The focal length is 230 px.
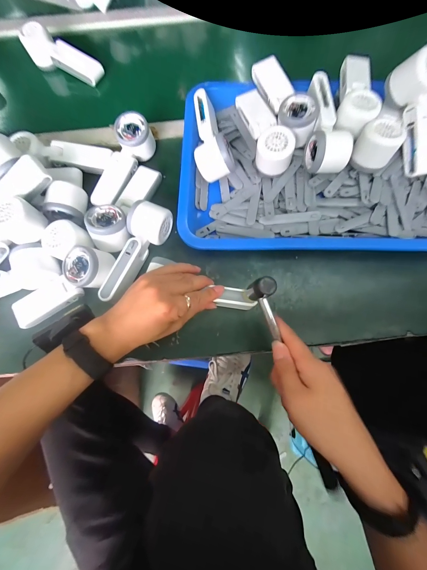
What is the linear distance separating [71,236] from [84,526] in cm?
51.4

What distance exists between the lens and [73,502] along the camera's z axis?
1.436 ft

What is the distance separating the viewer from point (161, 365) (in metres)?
1.07

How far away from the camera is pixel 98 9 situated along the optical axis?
1.840ft

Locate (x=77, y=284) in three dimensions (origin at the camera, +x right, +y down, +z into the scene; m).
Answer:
(-0.192, -0.001, 0.330)

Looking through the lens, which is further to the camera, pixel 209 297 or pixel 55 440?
pixel 55 440

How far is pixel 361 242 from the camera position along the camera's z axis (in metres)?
0.35

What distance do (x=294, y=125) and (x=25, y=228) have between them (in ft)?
1.41

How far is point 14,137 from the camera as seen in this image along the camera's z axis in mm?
395

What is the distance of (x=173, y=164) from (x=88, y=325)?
334 millimetres

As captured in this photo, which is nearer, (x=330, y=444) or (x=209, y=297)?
(x=330, y=444)

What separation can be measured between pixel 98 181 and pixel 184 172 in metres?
0.15

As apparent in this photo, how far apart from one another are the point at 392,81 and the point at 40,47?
2.207ft

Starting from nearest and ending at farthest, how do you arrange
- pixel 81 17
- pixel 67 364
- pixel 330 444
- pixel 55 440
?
pixel 330 444 < pixel 67 364 < pixel 55 440 < pixel 81 17

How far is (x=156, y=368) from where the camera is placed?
1.06 meters

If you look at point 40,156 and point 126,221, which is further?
point 40,156

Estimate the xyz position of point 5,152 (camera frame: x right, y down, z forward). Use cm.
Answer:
(-31.6, -20.2, 35.5)

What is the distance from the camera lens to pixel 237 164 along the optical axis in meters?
0.41

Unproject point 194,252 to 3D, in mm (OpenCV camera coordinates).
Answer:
(-33, -55, 394)

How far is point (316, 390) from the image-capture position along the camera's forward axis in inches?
9.18

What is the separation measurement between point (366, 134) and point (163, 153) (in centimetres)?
34.0

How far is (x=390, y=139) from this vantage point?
0.34 m

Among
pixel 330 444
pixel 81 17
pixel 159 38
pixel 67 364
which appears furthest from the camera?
pixel 159 38
